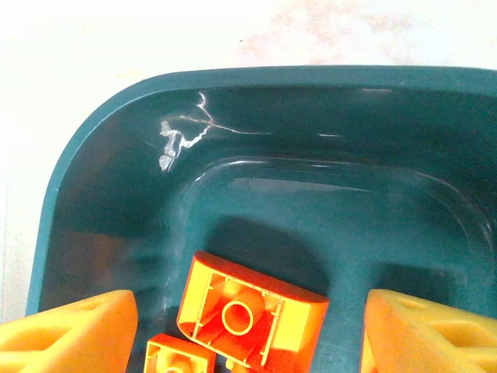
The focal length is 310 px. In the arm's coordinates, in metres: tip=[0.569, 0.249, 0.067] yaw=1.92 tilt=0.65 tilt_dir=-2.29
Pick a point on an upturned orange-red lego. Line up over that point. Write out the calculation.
Upturned orange-red lego: pixel (249, 311)
Where the gripper would land: (277, 285)
Gap right in the picture ≈ -0.010 m
Gap up in the picture ≈ -0.009 m
Picture right, in the arm's axes = (cos(yaw), sin(yaw)) = (cos(1.92), sin(1.92)) = (-0.342, 0.940)
Picture up, in the arm's axes = (-sin(yaw), cos(yaw)) = (-0.940, -0.342)
Move = gap right × picture right + gap up × picture up = -0.010 × (-0.342, 0.940) + (-0.009) × (-0.940, -0.342) = (0.012, -0.006) m
Target = tip + move = (0.569, 0.249) + (0.012, -0.006) = (0.581, 0.243) m
Distance to move = √(0.012² + (-0.006)²) = 0.013 m
Lined up to begin with (within 0.02 m)? 0.013 < 0.02, so yes
